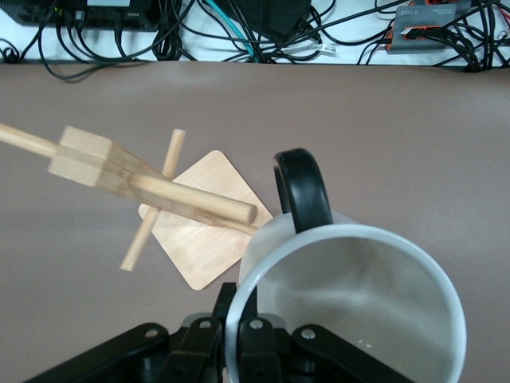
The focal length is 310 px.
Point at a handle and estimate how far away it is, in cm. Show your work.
Location: (300, 183)
Edge pixels: (290, 150), (311, 228)
Size in pixels = sqrt((311 - 290)**2 + (228 - 150)**2) = 81 px
Real size ~ 3.5 cm
Depth = focal length * real size / size in pixels = 310 * 3.5 / 81 = 13.4 cm
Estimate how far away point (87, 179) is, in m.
0.151
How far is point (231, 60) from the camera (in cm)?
53.4
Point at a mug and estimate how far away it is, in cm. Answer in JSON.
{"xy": [331, 271], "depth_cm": 19.2}
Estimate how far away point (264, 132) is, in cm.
50.4
